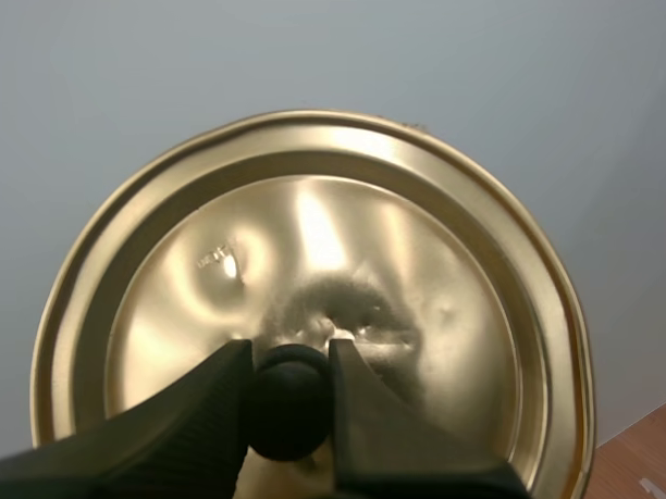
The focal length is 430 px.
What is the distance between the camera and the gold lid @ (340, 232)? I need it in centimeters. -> 13.8 centimeters
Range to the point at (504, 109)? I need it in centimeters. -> 36.0 centimeters
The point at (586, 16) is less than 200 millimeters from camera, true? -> No
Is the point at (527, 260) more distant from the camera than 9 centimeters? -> Yes
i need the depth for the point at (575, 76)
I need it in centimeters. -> 37.0 centimeters
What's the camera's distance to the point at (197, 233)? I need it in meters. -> 0.144 meters
